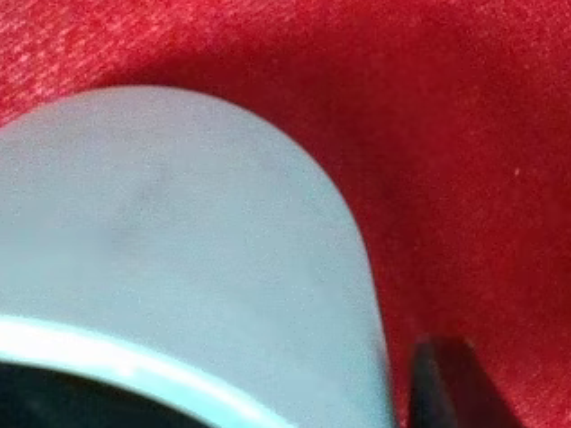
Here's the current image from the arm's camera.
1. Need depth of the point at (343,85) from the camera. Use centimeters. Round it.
18 centimeters.
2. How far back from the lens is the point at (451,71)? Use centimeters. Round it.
18 centimeters.
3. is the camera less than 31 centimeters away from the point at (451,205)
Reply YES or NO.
YES.
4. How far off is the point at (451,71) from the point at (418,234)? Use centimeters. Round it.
3 centimeters.
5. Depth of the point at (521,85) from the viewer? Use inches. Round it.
7 inches.
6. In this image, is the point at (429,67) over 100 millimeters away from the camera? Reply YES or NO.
YES.
